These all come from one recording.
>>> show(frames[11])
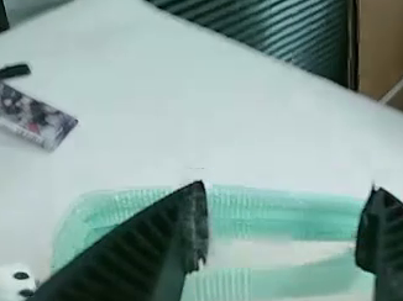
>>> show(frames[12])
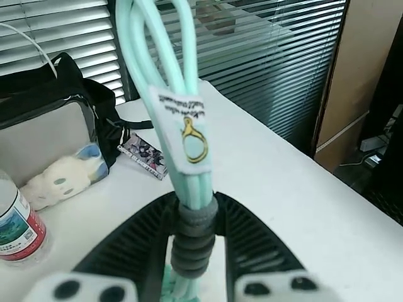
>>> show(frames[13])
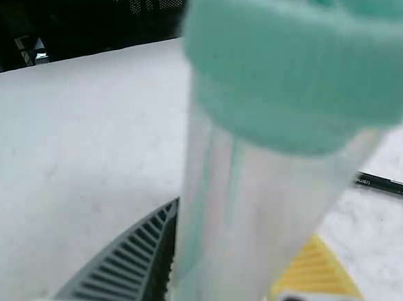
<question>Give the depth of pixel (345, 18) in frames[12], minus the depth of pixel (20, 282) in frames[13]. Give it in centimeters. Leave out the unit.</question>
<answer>63.6</answer>
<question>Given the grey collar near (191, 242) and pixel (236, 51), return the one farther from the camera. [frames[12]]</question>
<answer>pixel (236, 51)</answer>
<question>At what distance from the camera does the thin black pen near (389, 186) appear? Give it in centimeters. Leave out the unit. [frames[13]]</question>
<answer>26.5</answer>
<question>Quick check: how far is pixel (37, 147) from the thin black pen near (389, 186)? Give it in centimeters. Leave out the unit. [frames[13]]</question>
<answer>32.7</answer>
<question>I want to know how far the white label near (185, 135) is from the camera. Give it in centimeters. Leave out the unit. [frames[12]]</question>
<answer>11.0</answer>
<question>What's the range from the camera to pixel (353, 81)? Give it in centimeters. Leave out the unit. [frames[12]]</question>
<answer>109.0</answer>
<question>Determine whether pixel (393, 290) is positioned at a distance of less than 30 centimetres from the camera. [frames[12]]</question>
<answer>No</answer>
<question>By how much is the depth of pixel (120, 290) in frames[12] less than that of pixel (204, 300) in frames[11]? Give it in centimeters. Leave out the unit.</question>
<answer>31.3</answer>
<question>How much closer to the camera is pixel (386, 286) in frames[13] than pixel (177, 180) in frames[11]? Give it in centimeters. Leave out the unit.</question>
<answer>26.6</answer>
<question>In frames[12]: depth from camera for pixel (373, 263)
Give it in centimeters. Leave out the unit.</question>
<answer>41.3</answer>
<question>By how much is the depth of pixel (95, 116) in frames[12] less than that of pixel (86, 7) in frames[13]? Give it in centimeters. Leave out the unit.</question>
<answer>9.5</answer>
